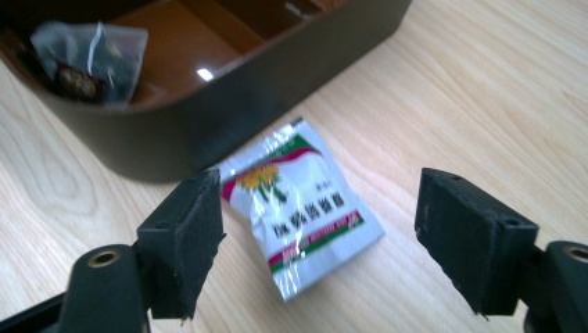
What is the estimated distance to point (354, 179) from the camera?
0.173 metres

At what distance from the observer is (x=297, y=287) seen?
120 mm

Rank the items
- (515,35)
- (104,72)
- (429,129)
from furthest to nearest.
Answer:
(515,35)
(429,129)
(104,72)

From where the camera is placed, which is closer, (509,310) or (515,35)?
(509,310)

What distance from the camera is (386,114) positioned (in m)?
0.198

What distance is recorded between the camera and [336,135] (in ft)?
0.608

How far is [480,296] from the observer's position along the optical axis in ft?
0.222

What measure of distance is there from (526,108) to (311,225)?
0.193 m

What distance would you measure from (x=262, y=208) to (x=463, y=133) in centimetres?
14.6

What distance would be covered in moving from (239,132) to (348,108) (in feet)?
0.254

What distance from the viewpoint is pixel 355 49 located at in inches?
7.72

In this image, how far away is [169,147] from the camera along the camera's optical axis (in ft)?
0.417

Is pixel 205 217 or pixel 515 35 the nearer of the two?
pixel 205 217

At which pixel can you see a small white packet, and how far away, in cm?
(298, 204), 13.9 cm

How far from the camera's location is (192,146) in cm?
13.5

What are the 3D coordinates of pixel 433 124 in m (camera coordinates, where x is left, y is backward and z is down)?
(-0.093, -0.199, -0.028)

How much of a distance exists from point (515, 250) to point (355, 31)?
0.148 meters

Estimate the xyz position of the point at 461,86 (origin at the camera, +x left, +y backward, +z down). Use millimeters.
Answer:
(-122, -218, -58)
